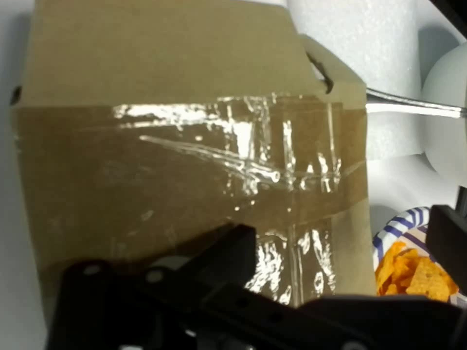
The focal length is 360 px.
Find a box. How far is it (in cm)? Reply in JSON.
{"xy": [168, 160], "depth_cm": 11.7}
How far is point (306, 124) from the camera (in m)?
0.14
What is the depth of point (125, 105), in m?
0.11
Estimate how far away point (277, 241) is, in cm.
14.3
